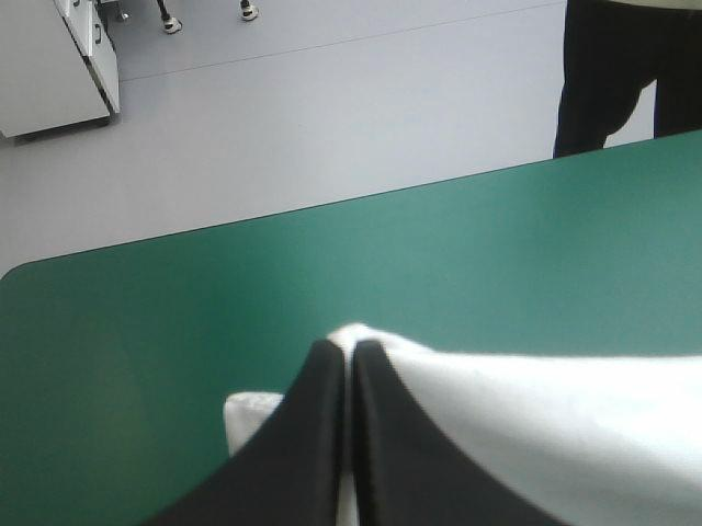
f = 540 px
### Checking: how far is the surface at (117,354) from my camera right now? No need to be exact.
Around 0.58 meters.

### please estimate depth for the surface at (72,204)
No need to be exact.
Around 1.72 meters.

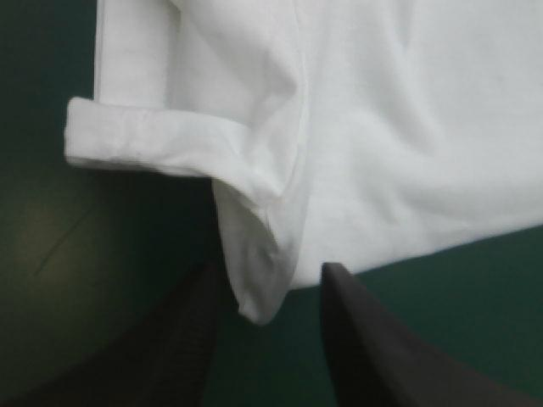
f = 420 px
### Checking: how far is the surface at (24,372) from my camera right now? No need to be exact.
Around 0.17 meters.

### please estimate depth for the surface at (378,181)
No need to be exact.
Around 0.17 meters.

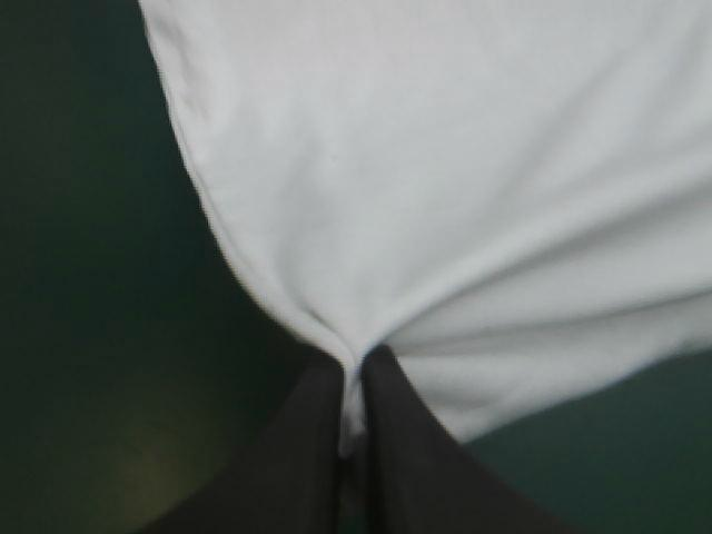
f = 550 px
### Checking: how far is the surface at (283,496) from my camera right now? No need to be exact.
Around 0.07 meters.

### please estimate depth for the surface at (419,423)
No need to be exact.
Around 0.08 meters.

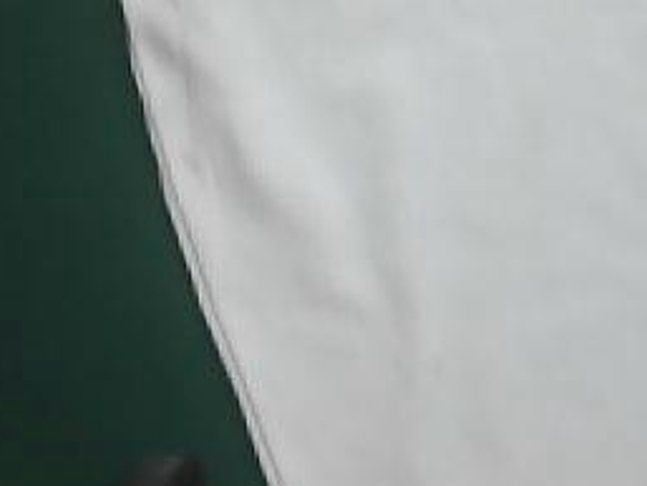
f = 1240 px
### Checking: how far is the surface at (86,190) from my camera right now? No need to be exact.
Around 0.37 meters.

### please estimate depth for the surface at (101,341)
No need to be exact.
Around 0.36 meters.

